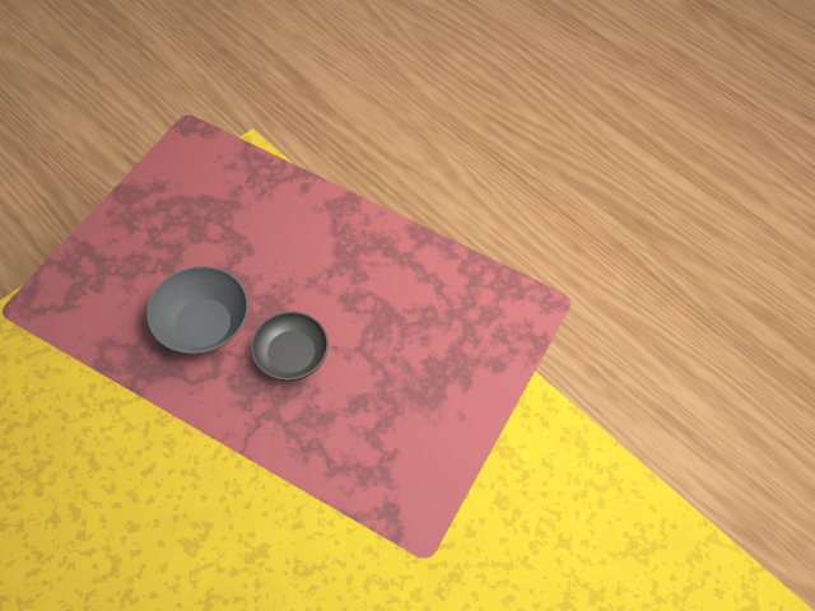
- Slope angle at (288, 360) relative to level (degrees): 0°
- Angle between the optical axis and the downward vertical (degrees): 30°
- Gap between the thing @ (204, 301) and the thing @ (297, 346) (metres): 0.016 m
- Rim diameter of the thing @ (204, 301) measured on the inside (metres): 0.110 m
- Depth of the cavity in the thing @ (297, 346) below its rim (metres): 0.017 m
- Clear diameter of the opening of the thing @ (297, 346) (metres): 0.083 m
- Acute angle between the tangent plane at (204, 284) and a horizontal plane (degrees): 52°
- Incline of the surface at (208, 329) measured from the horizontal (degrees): 0°
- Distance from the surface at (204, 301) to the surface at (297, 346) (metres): 0.130 m
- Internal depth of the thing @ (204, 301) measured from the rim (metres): 0.033 m
